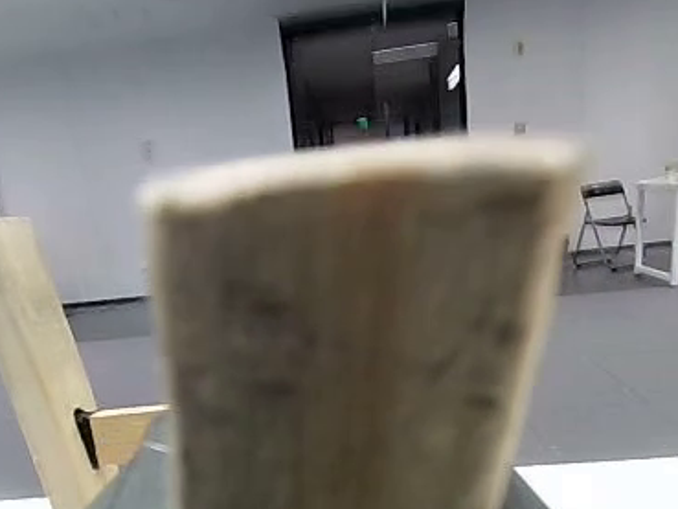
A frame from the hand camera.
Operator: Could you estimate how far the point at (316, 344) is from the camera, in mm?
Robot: 48
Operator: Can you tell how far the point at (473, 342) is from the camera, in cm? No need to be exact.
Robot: 5
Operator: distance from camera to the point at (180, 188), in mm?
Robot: 46
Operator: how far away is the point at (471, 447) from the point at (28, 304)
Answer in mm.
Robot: 280
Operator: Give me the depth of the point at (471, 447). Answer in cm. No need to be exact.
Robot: 5
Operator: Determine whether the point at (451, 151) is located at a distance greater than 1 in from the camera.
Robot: Yes
